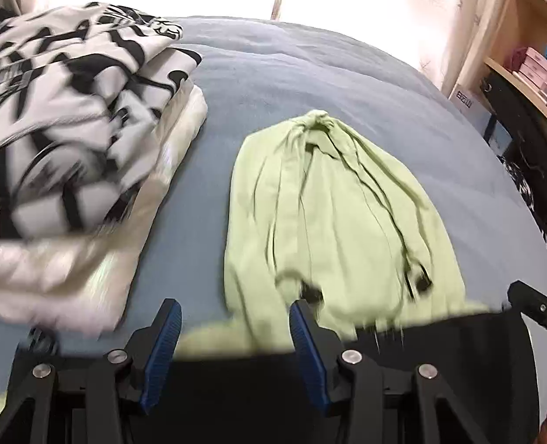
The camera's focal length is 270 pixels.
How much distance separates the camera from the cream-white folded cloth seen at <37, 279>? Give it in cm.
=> About 11.4 centimeters
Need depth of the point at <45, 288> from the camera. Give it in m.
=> About 0.123 meters
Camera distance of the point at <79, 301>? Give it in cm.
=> About 14.3 centimeters
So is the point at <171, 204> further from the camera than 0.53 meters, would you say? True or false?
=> False
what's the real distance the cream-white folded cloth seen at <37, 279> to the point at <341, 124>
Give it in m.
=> About 0.384 meters
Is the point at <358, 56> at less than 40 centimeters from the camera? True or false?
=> False
